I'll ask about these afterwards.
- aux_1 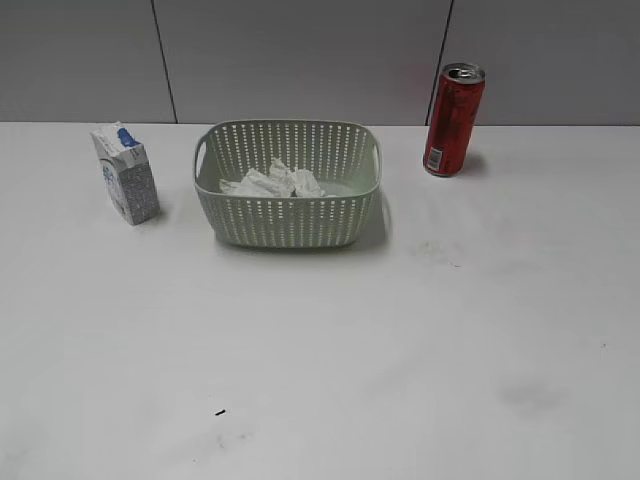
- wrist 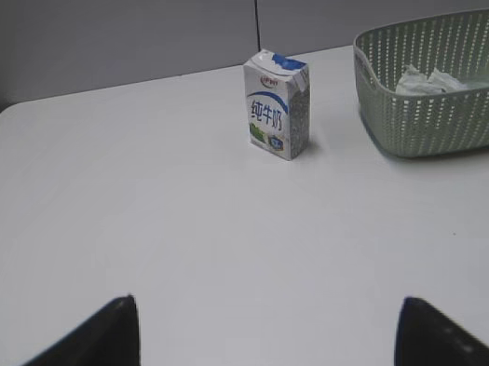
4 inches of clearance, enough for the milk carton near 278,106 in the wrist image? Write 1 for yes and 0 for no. 1
